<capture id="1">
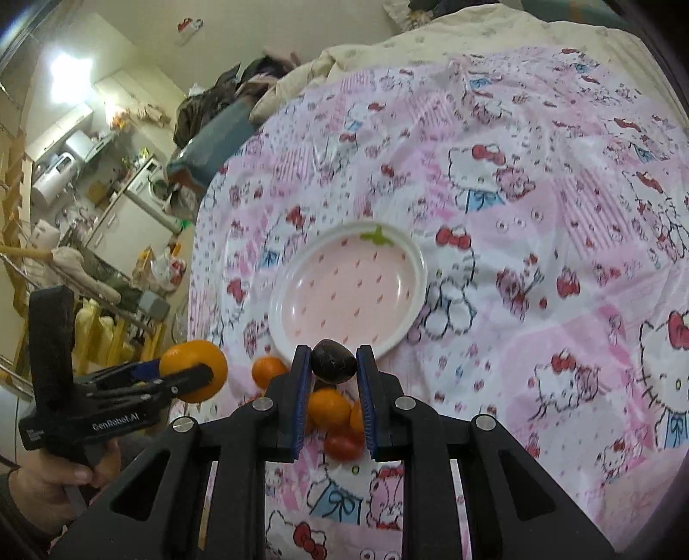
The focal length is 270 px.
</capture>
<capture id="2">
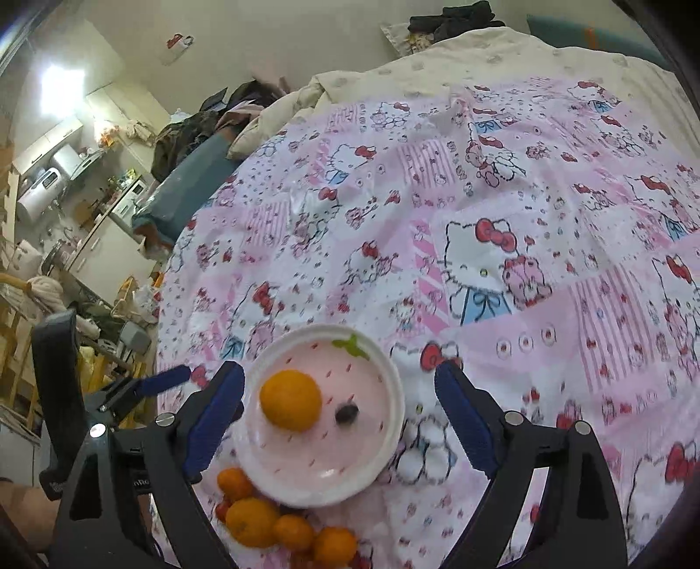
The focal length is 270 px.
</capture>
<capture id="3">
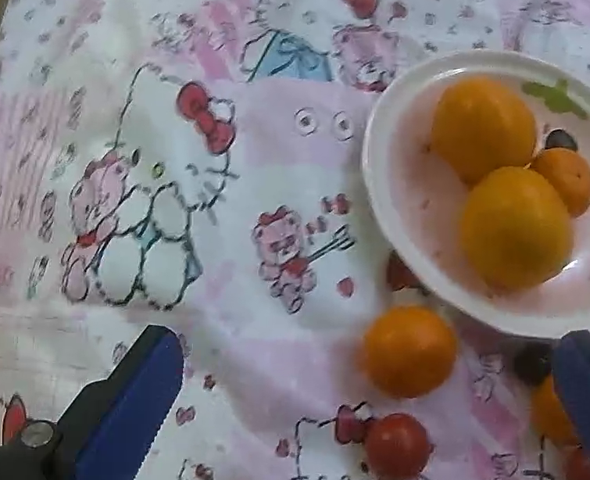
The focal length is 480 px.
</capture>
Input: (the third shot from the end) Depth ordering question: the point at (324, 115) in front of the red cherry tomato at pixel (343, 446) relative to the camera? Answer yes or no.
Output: no
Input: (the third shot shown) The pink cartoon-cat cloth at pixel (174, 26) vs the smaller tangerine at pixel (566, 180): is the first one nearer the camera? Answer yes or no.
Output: no
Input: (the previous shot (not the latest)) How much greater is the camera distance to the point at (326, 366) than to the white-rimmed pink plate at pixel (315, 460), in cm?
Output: About 6.1 centimetres further away.
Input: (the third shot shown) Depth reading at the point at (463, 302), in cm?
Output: It's about 21.3 centimetres away.
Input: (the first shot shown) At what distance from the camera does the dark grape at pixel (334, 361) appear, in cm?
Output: Its depth is about 11.1 centimetres.
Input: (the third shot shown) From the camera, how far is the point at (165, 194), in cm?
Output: 23.3 centimetres.
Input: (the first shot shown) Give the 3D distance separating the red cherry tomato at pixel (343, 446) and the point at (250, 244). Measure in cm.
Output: 36.8 centimetres
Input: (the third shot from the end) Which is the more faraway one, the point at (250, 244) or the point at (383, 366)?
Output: My answer is the point at (250, 244).
